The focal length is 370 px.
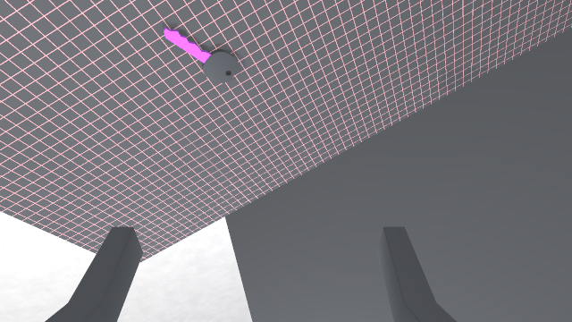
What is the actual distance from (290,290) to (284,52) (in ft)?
1.543

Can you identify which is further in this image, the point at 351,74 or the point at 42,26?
the point at 351,74

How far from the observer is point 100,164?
26.4 centimetres

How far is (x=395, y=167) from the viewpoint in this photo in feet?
2.187

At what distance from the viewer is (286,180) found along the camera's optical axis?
347 millimetres

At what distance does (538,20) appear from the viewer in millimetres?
303

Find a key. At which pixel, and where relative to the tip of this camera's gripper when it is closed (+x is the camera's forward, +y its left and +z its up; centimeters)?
(210, 61), offset (9.8, 3.8, 9.2)

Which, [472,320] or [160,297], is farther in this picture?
[160,297]

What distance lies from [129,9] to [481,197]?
0.568 meters

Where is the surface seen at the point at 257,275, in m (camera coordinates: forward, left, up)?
(0.654, 0.050, -0.206)

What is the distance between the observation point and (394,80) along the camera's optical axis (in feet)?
0.980

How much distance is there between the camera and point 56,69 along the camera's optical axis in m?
0.207

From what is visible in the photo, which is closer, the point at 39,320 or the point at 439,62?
the point at 439,62

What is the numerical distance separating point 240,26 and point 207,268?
1.641 meters

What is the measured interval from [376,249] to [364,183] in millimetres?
126

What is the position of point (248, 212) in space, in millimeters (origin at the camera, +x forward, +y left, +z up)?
(737, 75, -104)

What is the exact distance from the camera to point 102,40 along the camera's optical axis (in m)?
0.204

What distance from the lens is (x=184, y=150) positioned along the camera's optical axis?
0.280 meters
